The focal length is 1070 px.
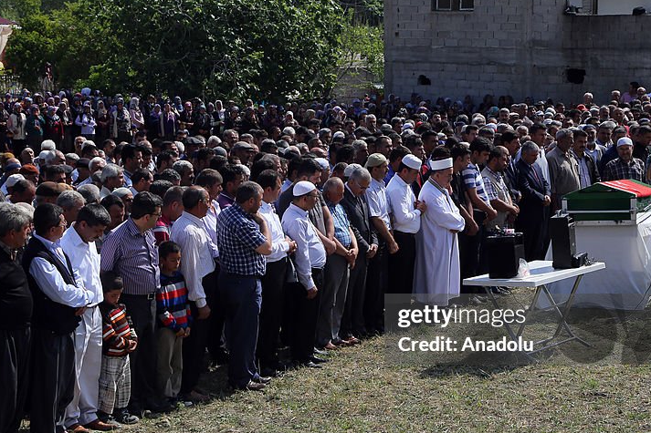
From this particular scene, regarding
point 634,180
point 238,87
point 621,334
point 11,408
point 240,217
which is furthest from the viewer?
point 238,87

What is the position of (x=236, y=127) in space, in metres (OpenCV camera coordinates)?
(-1.81, -1.82, 21.78)

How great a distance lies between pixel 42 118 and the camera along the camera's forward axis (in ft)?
80.1

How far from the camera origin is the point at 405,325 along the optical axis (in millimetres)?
10152

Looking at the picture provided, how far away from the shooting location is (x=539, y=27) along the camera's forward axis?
89.4ft

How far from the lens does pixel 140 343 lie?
7.55 meters

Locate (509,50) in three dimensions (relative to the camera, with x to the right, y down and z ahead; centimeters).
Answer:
(473, -426, 2765)

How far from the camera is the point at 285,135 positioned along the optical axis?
14.4 m

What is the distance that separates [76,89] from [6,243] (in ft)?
105

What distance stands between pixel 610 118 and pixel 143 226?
431 inches

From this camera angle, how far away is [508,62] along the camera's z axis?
27753 millimetres

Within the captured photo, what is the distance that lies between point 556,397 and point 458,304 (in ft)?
9.42

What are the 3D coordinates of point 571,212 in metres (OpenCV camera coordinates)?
(2.31, -0.03, 10.14)

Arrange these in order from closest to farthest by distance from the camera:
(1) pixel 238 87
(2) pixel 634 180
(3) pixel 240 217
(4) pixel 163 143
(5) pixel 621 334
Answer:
(3) pixel 240 217
(5) pixel 621 334
(2) pixel 634 180
(4) pixel 163 143
(1) pixel 238 87

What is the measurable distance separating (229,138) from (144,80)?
522 inches

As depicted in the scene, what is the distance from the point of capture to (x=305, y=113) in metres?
22.3

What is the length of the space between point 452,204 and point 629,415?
10.9 feet

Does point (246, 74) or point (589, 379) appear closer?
point (589, 379)

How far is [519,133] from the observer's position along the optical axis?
12.7 metres

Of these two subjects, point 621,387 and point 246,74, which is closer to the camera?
point 621,387

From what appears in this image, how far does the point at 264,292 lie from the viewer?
8.48 metres

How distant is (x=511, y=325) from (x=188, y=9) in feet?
58.3

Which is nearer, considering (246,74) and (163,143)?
(163,143)
